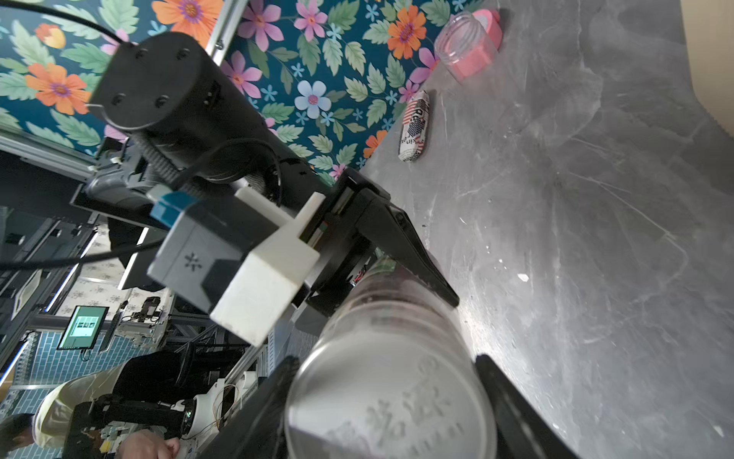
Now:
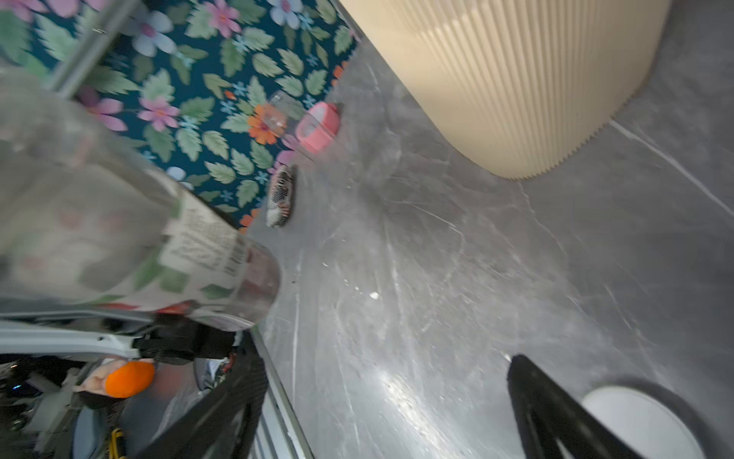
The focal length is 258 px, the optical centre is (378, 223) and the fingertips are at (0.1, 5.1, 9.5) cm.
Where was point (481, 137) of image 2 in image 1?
out of view
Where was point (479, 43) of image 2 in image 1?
out of view
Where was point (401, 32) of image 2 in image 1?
out of view
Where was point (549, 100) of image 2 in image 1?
out of view
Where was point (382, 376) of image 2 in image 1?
[521, 361]
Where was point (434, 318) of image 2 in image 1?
[607, 336]
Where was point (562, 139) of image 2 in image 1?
out of view
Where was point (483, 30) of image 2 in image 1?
out of view
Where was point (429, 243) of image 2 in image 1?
[622, 246]
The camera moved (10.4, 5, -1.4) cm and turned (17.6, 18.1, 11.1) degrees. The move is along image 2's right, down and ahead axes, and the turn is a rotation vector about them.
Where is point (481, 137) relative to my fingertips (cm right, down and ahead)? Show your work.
In image 1: out of view, so can't triangulate
Depth ≈ 25.5 cm
Right of the camera ≈ 10.1 cm
Down from the camera ≈ -7.9 cm
From the fingertips = (right, down, depth) - fingertips = (10.1, -7.9, 25.5) - (0.1, 5.1, 9.5) = (10.0, -13.0, 16.0) cm
Between the fingers? no
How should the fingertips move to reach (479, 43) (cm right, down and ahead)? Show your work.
In image 1: out of view, so can't triangulate
Depth ≈ 16.2 cm
Right of the camera ≈ 6.3 cm
Down from the camera ≈ -10.6 cm
From the fingertips = (right, down, depth) - fingertips = (6.3, -10.6, 16.2) - (0.1, 5.1, 9.5) = (6.2, -15.7, 6.7) cm
Between the fingers? no
